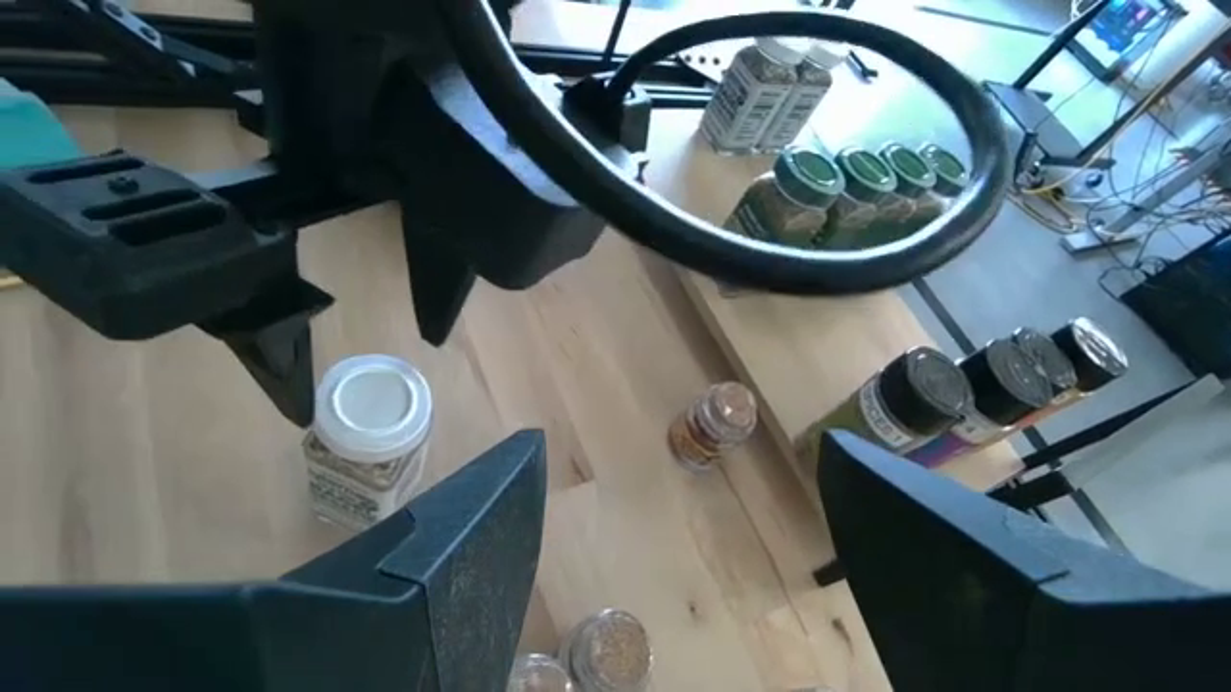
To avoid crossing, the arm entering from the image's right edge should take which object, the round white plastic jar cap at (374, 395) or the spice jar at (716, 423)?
The spice jar.
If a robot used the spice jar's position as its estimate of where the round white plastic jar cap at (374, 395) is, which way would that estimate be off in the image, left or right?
Right.
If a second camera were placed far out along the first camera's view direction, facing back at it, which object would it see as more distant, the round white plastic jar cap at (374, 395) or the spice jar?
The round white plastic jar cap.
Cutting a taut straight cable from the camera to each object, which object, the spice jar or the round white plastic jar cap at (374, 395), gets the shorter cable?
The round white plastic jar cap.
